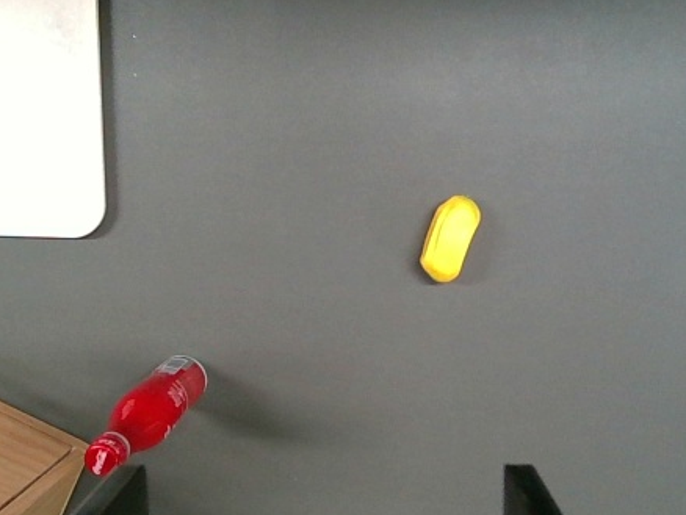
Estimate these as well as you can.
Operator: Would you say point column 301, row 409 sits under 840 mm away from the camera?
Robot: yes
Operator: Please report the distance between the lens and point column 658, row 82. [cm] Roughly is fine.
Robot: 57 cm.
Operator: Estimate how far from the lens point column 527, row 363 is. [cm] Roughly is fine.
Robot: 61 cm or so.
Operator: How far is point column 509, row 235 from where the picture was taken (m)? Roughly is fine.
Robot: Maybe 0.60 m.
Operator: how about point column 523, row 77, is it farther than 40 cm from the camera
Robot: yes
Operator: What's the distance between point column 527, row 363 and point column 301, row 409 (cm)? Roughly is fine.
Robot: About 24 cm.
